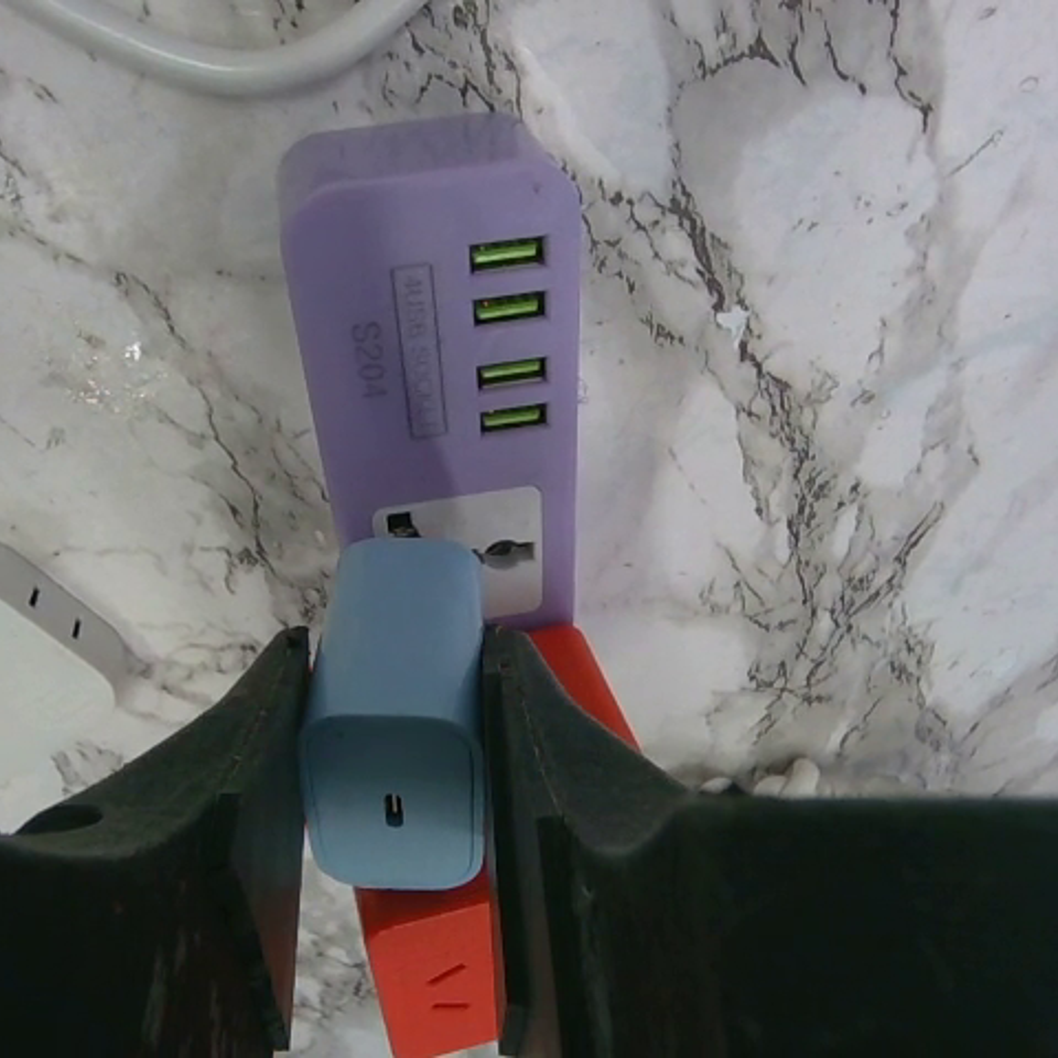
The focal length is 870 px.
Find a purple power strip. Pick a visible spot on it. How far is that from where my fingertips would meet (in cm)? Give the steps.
Where the fingertips would meet: at (413, 648), depth ~ 14.9 cm
Purple power strip: at (433, 232), depth ~ 13.7 cm
Ahead = object depth - fingertip depth = 13.7 - 14.9 = -1.2 cm
Right of the fingertips ~ 0.4 cm
Down from the fingertips ~ -6.7 cm
Total distance = sqrt(ahead**2 + right**2 + down**2) = sqrt((-1.2)**2 + 0.4**2 + (-6.7)**2) = 6.8 cm
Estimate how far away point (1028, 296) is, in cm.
19.9
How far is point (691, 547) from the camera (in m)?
0.230
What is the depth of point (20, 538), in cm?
19.5
